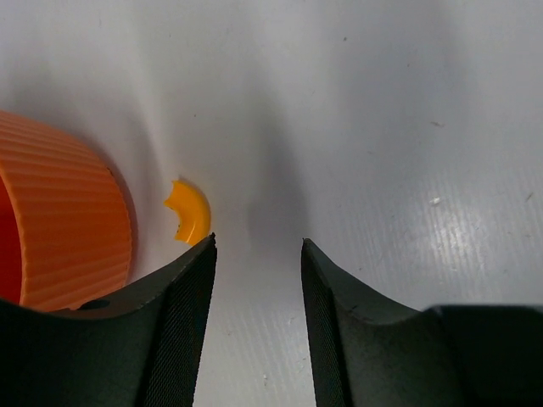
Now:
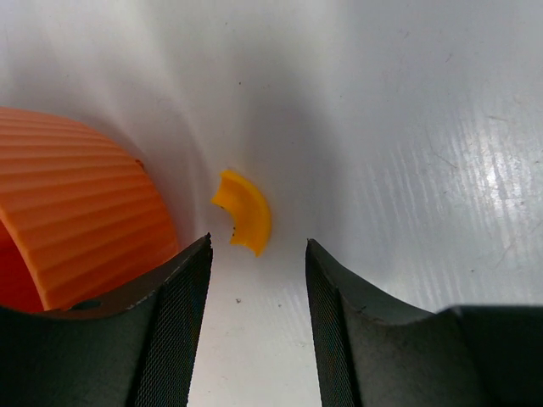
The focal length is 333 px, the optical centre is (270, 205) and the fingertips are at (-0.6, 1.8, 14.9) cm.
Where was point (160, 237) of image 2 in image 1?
[121, 234]
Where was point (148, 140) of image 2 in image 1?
[117, 151]
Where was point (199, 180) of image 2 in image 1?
[155, 186]
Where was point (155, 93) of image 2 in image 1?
[131, 116]
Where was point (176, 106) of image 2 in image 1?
[146, 128]
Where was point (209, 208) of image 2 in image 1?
[161, 208]
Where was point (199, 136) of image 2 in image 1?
[160, 153]
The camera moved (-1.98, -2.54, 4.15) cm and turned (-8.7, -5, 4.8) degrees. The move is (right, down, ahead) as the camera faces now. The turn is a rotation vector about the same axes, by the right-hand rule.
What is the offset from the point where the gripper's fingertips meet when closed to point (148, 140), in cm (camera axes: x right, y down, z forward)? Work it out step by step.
Same point in image 1: (117, 151)
Lens distortion: small
With the camera's turn undone = (117, 151) rotated by (8.7, 5, -4.8) degrees = (140, 112)
Parallax in y = 112 - 140 = -28 px
Pixels from centre = 112 - 205 = -93 px
Depth = (focal length * move down - pixels from centre * move ahead) / parallax = (333 * (-2.54) - (-93) * 4.15) / (-28) = (-845.82 - (-385.95)) / (-28) = -459.87 / (-28) = 16.4 cm
Right of the camera = (x - centre x) * depth / focal length = (148 - 270) * 16.4 / 333 = -6.0 cm
Down from the camera = (y - centre y) * depth / focal length = (140 - 205) * 16.4 / 333 = -3.2 cm
From the fingertips = (right, down, depth) - fingertips = (-6.0, -3.2, 16.4) - (-0.6, 1.8, 14.9) = (-5.4, -5.0, 1.5) cm
Is that point where the fingertips would close? no
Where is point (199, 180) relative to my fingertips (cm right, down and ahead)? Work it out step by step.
Same point in image 1: (155, 186)
Lens distortion: small
With the camera's turn undone = (155, 186) rotated by (8.7, 5, -4.8) degrees = (182, 144)
Parallax in y = 144 - 180 = -36 px
Pixels from centre = 144 - 205 = -61 px
Depth = (focal length * move down - pixels from centre * move ahead) / parallax = (333 * (-2.54) - (-61) * 4.15) / (-36) = (-845.82 - (-253.15)) / (-36) = -592.67 / (-36) = 16.5 cm
Right of the camera = (x - centre x) * depth / focal length = (199 - 270) * 16.5 / 333 = -3.5 cm
Down from the camera = (y - centre y) * depth / focal length = (180 - 205) * 16.5 / 333 = -1.2 cm
From the fingertips = (right, down, depth) - fingertips = (-3.5, -1.2, 16.5) - (-0.6, 1.8, 14.9) = (-2.9, -3.0, 1.6) cm
Is that point where the fingertips would close? no
